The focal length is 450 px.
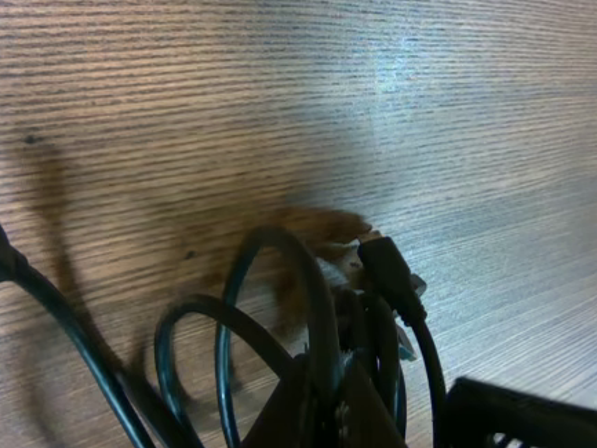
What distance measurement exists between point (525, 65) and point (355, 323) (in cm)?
14.7

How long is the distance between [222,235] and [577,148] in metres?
0.212

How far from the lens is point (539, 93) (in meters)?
0.210

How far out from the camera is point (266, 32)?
13.7 cm

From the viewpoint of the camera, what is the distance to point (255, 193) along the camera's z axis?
0.522ft

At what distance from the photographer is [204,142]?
0.468 ft

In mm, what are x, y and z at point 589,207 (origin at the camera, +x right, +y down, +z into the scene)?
(194, -11, 283)

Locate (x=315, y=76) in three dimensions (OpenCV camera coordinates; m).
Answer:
(0.006, -0.050, 0.151)

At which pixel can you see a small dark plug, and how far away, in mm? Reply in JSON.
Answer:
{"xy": [388, 268], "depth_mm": 161}

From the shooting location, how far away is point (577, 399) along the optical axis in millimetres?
439

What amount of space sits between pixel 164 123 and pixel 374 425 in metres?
0.105

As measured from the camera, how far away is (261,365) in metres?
0.196

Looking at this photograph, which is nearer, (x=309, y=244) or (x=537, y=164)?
(x=309, y=244)

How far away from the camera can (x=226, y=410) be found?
18.3cm

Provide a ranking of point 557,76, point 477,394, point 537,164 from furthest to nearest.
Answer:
point 537,164 → point 557,76 → point 477,394

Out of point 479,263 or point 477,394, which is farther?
point 479,263

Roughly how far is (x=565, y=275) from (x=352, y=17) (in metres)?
0.259

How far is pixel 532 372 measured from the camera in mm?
351
